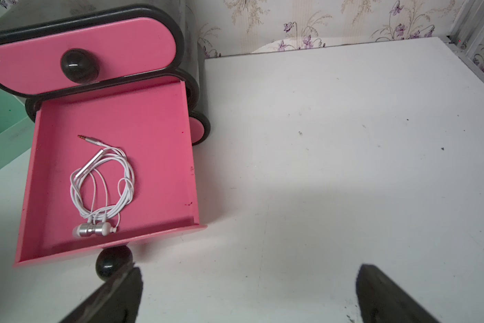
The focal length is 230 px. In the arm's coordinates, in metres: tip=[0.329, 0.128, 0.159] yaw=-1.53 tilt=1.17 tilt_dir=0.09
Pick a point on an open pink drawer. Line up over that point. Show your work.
Open pink drawer: pixel (127, 107)
Where the gripper would land: (263, 320)
Gap right in the picture ≈ -0.158 m
Gap up in the picture ≈ 0.195 m
Picture right, in the arm's axes = (cos(yaw), sin(yaw)) = (cos(-1.53), sin(-1.53)) = (0.041, -0.999)
Picture up, in the arm's axes = (-sin(yaw), cos(yaw)) = (0.999, 0.041)
Move = gap right × picture right + gap up × picture up = -0.158 × (0.041, -0.999) + 0.195 × (0.999, 0.041) = (0.188, 0.166) m
Goal = tip + move = (0.329, 0.128) + (0.188, 0.166) = (0.517, 0.294) m
Length of the move = √(0.188² + 0.166²) = 0.251 m
Lined up before moving (within 0.02 m)? 0.251 ≥ 0.02, so no
